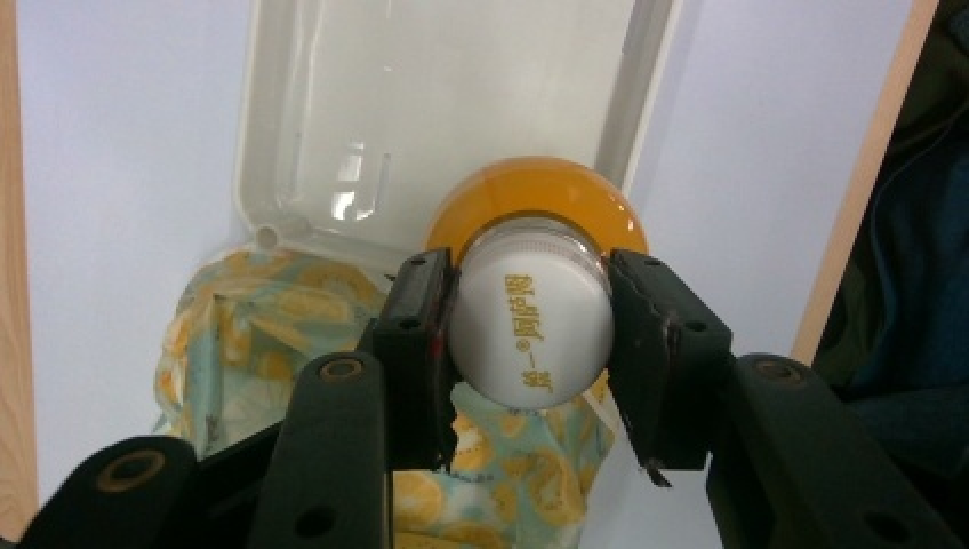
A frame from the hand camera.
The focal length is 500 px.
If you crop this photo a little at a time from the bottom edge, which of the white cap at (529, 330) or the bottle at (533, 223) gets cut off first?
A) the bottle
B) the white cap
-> B) the white cap
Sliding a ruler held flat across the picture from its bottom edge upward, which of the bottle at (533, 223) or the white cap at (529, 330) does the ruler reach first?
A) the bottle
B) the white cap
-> B) the white cap
